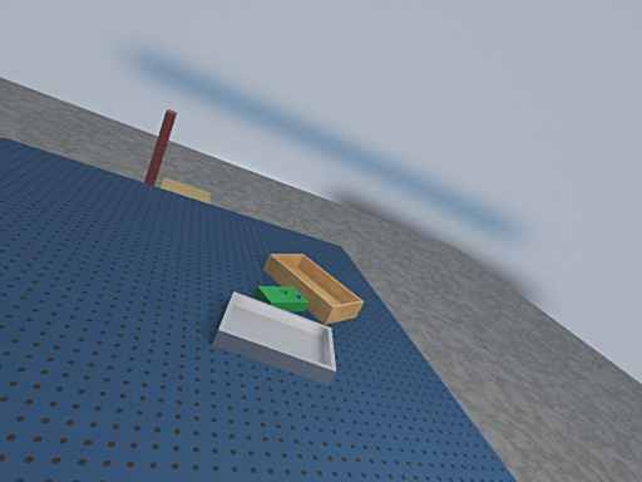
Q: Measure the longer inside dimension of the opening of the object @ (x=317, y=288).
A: 21.5 cm
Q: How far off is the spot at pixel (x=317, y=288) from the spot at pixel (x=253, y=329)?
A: 32.1 cm
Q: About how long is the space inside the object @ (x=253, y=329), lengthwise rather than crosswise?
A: 19.2 cm
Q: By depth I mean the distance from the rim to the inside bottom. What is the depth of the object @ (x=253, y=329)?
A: 2.3 cm
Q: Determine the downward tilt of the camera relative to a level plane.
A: 16°
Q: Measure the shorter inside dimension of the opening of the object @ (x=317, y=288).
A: 11.6 cm
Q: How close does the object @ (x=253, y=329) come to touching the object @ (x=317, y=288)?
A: 6.1 cm
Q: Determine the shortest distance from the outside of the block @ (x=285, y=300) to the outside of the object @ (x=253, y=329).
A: 2.5 cm
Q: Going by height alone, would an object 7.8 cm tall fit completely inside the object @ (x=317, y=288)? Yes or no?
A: no
